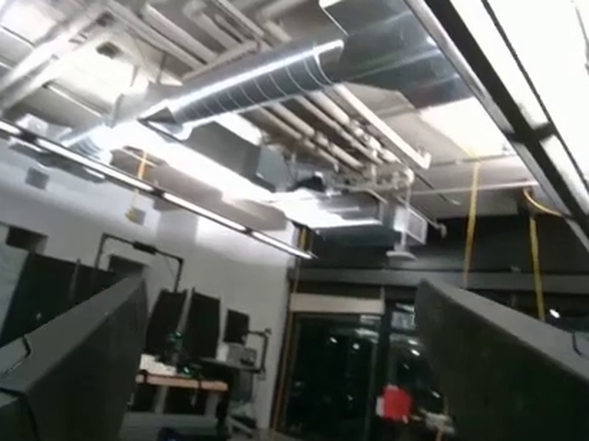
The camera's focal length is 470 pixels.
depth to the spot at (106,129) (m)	3.79
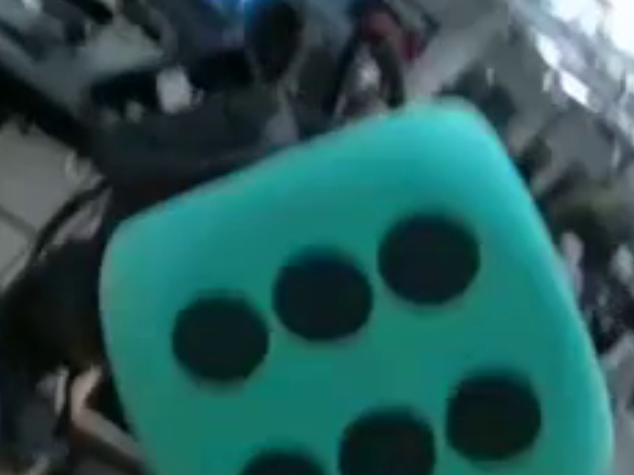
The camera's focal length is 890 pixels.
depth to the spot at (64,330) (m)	0.64
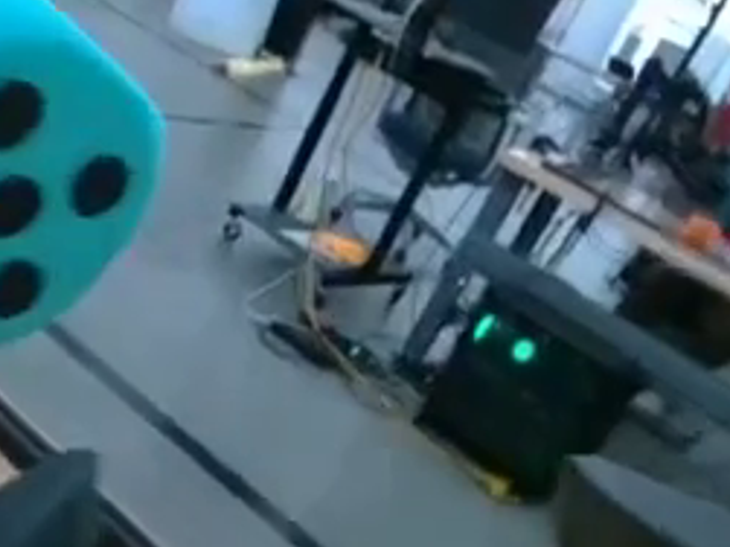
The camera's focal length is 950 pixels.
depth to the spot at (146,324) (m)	2.95
